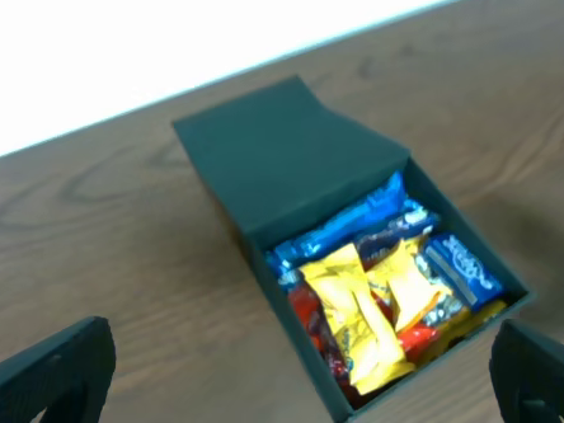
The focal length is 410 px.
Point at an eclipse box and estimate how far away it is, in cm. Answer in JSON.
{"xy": [288, 161], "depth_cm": 47.5}
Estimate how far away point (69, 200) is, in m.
0.492
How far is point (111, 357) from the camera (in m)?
0.097
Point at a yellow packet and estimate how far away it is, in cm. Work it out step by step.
Pixel: (365, 335)
Opposite edges: (324, 258), (386, 382)
Apparent size = sqrt((386 - 324)^2 + (382 - 258)^2) = 139 px
True size ≈ 11.3 cm
Distance from the camera = focal length * true size / apparent size = 410 * 11.3 / 139 = 33.3 cm
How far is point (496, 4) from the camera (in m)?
0.740
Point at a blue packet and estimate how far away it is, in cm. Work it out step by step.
Pixel: (478, 287)
Opposite edges: (431, 238), (489, 300)
Apparent size = sqrt((489 - 431)^2 + (300 - 238)^2) = 85 px
True size ≈ 7.7 cm
Distance from the camera = focal length * true size / apparent size = 410 * 7.7 / 85 = 37.1 cm
